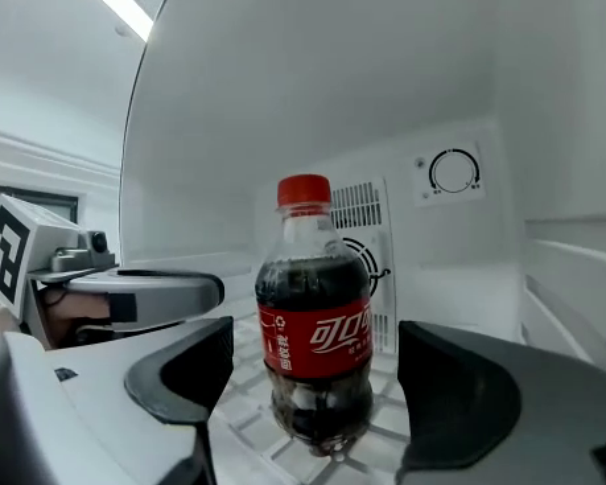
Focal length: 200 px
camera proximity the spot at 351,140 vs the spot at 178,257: the spot at 351,140
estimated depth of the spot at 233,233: 11.9 inches
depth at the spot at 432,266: 6.5 inches
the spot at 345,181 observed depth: 8.5 inches
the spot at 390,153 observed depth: 7.0 inches
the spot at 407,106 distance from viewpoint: 5.5 inches
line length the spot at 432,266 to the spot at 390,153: 4.6 inches
